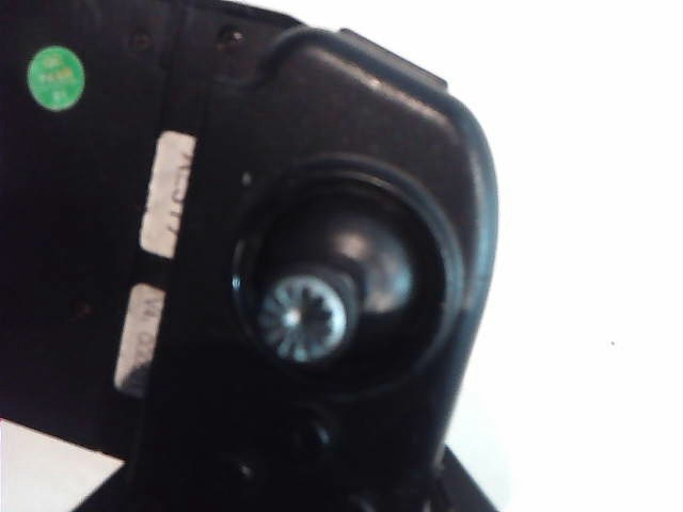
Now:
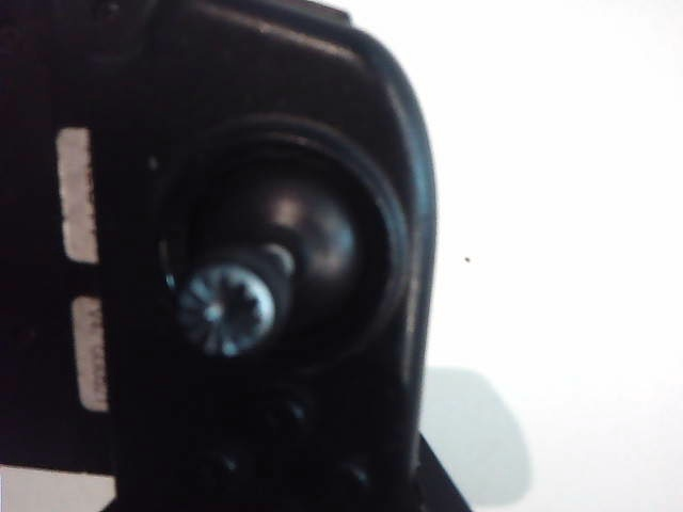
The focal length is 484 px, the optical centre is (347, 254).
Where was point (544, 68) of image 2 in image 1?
out of view
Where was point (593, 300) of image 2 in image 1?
out of view
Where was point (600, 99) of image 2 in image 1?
out of view
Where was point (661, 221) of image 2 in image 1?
out of view
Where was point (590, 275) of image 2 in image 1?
out of view
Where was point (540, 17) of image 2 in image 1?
out of view
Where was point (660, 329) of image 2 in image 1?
out of view
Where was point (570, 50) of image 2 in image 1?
out of view
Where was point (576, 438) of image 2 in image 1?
out of view
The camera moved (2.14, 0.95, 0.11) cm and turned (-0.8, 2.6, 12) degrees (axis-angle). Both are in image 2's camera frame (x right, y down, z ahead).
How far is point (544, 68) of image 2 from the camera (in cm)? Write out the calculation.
Same point in image 1: out of view, so can't triangulate
Depth ≈ 8.8 cm
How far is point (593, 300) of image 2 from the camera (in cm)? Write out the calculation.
Same point in image 1: out of view, so can't triangulate
Depth ≈ 10.2 cm
